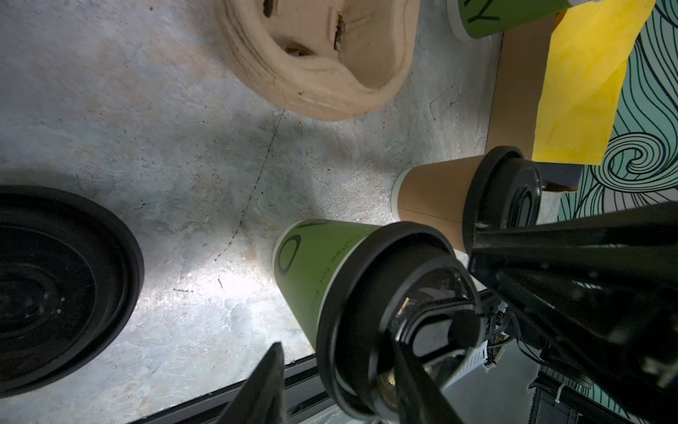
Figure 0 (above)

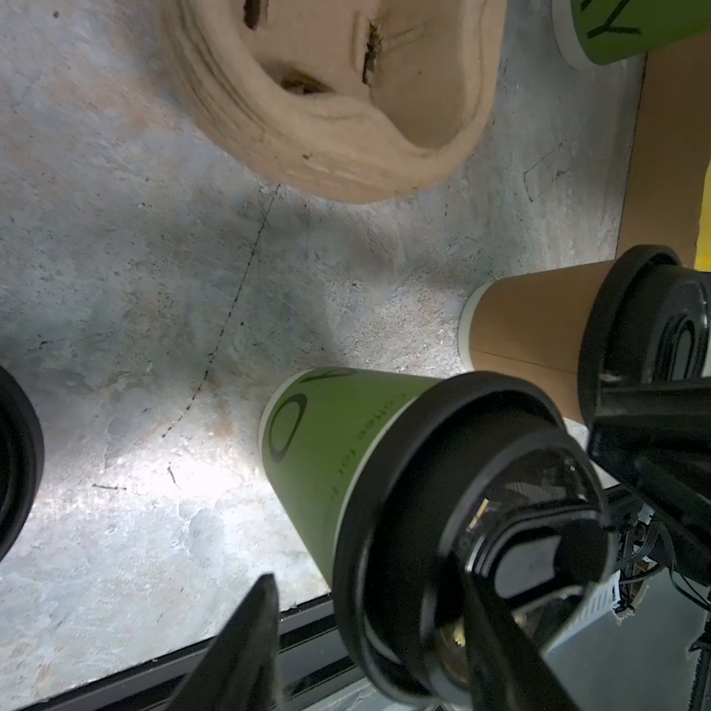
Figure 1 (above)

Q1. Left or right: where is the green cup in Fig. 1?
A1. right

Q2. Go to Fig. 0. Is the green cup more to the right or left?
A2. right

